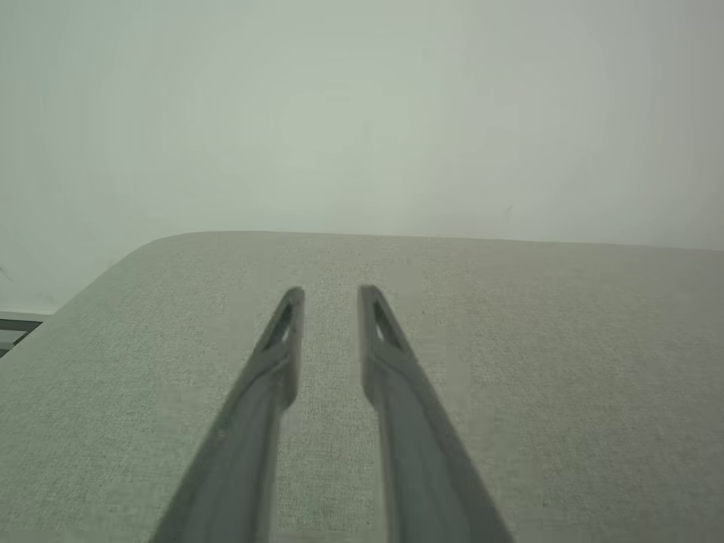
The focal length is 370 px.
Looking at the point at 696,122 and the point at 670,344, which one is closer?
the point at 670,344

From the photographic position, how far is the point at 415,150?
641mm

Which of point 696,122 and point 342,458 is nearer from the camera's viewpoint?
point 342,458

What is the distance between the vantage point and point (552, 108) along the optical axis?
62.0 centimetres

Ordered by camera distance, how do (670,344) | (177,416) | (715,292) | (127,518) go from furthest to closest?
(715,292) > (670,344) > (177,416) > (127,518)

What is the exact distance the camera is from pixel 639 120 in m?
0.633

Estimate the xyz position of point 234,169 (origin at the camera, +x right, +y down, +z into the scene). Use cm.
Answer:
(-22.8, -18.2, 64.1)

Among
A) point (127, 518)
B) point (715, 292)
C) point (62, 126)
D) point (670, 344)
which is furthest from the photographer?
point (62, 126)

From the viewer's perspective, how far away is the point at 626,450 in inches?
9.21

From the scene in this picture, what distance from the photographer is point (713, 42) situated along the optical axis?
0.585 m

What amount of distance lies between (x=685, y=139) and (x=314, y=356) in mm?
736

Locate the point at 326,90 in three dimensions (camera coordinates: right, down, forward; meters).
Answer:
(-0.057, -0.291, 0.595)

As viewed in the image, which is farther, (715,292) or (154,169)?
(154,169)

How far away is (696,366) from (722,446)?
0.241 ft

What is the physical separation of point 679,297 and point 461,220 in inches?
14.08

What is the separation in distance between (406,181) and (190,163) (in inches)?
15.14

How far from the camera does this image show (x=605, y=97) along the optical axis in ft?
2.020

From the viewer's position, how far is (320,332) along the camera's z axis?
30.9 centimetres

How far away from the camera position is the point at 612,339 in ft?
1.051

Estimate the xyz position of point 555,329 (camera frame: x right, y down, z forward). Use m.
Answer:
(0.164, 0.050, 0.326)

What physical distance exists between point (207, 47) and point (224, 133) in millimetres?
127

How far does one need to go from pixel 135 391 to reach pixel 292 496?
0.465 ft

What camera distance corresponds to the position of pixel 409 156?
645 mm
